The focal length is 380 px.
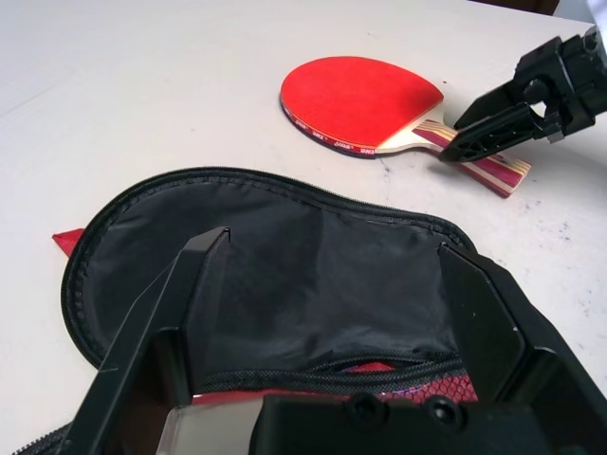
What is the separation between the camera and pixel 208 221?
0.276 metres

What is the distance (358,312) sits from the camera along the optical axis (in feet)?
0.786

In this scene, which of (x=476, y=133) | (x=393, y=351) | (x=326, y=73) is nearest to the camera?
(x=393, y=351)

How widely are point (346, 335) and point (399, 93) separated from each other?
28.4 centimetres

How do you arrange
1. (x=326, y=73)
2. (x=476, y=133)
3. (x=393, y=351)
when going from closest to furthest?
(x=393, y=351)
(x=476, y=133)
(x=326, y=73)

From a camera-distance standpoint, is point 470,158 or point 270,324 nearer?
point 270,324

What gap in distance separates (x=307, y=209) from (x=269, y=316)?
8.9 cm

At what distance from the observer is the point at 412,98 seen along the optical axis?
0.397 meters

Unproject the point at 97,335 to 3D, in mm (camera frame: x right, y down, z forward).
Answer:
(-122, 62, 220)

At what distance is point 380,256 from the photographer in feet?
0.870

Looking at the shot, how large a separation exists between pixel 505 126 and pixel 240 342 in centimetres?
25.5

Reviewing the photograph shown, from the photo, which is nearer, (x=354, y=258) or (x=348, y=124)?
(x=354, y=258)

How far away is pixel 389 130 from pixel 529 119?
0.120m

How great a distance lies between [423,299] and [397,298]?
0.016m

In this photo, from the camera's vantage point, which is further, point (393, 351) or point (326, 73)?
point (326, 73)

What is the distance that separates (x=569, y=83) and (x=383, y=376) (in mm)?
239

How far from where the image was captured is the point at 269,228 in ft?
0.899

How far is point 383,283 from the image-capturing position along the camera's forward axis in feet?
0.831

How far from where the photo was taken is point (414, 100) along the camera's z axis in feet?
1.289

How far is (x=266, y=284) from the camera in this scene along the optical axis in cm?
24.8

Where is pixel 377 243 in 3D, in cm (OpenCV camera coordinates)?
(5.3, 1.0, 27.1)

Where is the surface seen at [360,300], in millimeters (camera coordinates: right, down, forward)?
(37, 46, 245)

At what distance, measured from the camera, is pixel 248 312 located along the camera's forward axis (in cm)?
23.6
